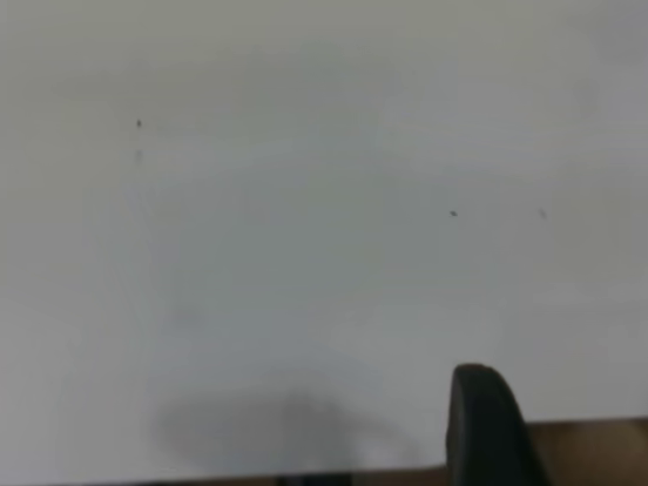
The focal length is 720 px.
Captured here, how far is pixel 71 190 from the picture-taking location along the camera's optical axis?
45.5 centimetres

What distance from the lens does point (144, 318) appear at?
442mm

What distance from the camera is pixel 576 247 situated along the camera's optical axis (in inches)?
18.22

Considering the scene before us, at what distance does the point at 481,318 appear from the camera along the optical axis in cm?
45.2

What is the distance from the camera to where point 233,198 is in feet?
1.50

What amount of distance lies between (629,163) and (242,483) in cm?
31.9

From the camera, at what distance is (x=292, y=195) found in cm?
46.1

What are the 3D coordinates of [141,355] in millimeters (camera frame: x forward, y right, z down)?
(438, -111, 69)

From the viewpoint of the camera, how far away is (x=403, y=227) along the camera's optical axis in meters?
0.46

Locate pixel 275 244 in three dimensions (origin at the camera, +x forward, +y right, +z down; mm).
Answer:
(454, -31, 1)

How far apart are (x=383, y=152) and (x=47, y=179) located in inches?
8.44

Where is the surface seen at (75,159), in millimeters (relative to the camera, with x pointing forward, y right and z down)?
(459, -158, -53)

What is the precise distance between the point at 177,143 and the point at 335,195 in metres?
0.11

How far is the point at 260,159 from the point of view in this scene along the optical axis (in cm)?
46.5

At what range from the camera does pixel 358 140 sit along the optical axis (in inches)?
18.49

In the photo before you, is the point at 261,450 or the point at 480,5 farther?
the point at 480,5

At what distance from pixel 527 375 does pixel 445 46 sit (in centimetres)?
22.1

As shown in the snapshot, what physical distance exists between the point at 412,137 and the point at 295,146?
7.7 centimetres

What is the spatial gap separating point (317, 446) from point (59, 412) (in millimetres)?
156
